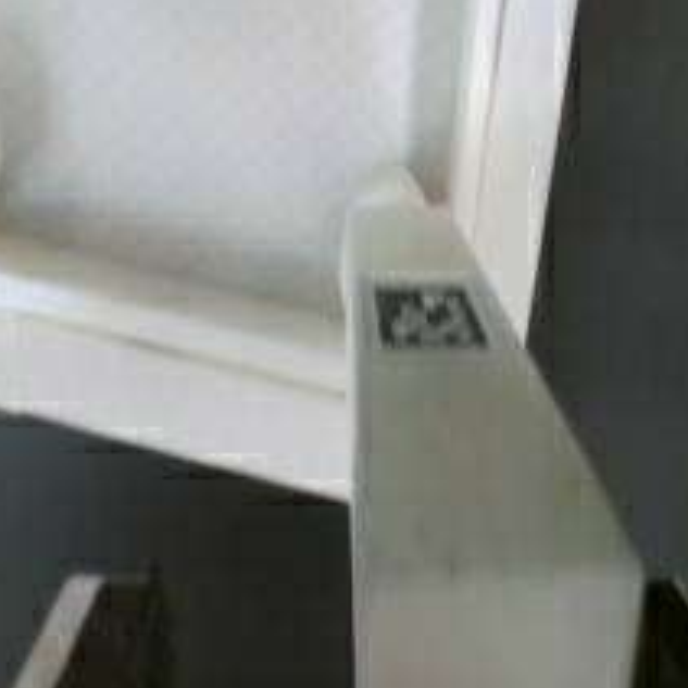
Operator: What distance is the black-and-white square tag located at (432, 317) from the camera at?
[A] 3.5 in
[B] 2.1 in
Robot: A
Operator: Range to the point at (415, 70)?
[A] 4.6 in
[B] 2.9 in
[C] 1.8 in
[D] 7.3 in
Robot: D
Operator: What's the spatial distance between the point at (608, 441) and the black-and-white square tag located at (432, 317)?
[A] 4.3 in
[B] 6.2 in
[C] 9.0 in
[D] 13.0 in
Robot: B
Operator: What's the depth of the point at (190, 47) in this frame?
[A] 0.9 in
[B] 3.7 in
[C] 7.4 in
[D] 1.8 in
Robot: C
